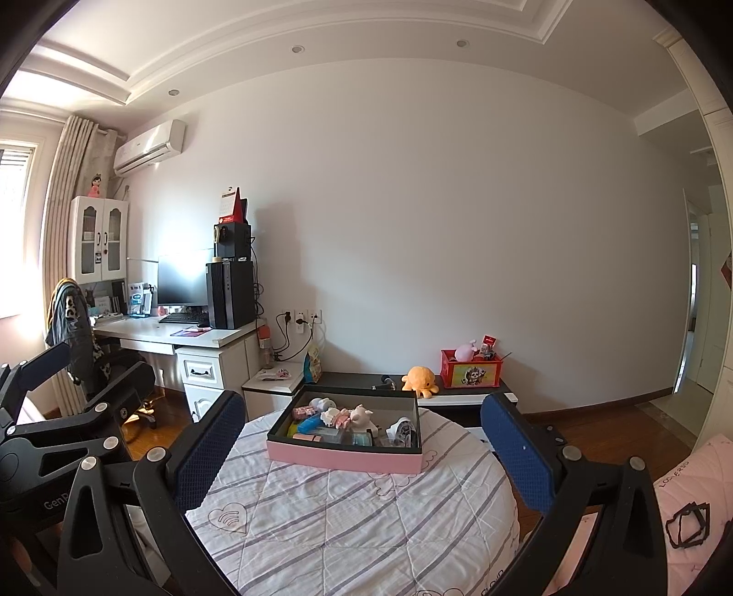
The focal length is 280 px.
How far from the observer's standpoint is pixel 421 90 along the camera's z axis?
1.435 m

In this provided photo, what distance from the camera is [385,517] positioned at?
0.340 metres

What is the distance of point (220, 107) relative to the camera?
1.575m

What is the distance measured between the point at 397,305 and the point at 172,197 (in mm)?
1906

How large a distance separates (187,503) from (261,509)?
38.3 centimetres

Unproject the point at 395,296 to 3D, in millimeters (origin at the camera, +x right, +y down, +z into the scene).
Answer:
(199, -104, 1656)

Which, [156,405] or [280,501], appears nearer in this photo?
[280,501]

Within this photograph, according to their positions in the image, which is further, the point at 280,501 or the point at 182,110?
the point at 182,110

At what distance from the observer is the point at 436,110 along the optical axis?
1.454m

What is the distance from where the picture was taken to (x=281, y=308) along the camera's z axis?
1.737 m

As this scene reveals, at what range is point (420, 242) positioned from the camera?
1598 mm

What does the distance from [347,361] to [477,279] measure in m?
0.939

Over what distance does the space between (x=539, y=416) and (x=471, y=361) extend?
0.847m

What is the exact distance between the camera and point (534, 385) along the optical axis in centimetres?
164.4

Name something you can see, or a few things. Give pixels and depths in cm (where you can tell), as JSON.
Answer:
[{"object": "orange plush", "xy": [419, 378], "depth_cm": 141.4}, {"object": "red box", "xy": [472, 372], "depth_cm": 146.2}, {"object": "low dark cabinet", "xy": [367, 381]}]

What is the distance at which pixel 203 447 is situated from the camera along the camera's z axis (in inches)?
3.01

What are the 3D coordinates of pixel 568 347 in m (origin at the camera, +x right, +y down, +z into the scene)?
(1.450, 0.232, 1.577)

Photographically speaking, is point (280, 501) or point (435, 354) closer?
point (280, 501)
